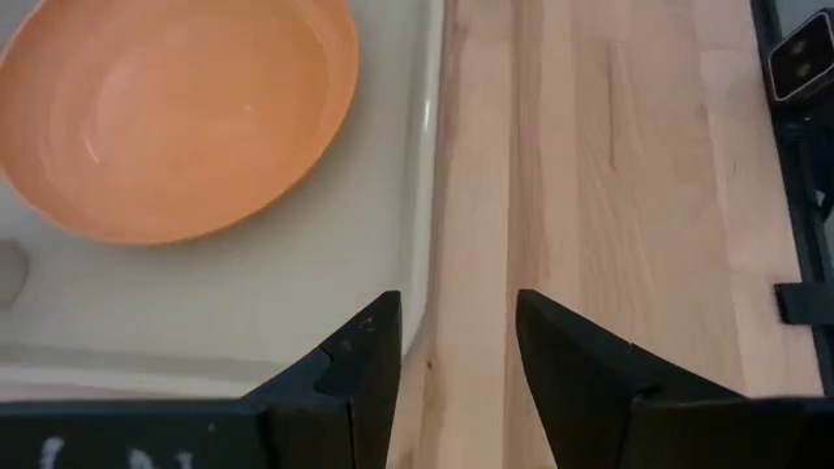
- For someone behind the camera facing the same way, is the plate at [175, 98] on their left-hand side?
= yes
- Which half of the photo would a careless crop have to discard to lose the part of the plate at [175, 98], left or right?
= left
